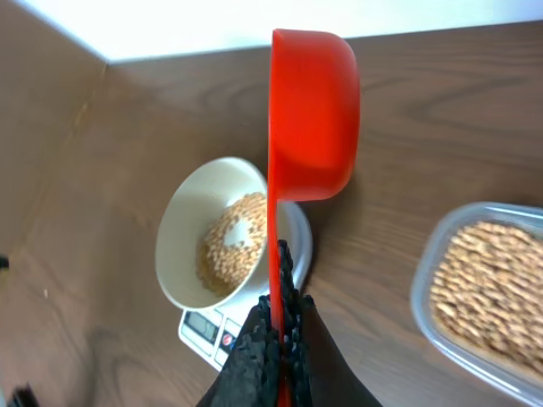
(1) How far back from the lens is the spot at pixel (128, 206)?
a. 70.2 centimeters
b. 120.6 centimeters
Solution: a
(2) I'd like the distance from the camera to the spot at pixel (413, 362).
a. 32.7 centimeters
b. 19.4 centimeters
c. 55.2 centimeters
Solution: a
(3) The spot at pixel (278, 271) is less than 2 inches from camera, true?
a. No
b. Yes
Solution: a
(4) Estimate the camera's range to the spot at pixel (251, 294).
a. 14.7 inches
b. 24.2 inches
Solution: a
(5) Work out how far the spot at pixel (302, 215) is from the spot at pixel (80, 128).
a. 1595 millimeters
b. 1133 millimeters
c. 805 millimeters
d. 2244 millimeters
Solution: c
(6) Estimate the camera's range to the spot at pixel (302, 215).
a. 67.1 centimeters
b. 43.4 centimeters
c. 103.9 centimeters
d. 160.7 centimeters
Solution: b
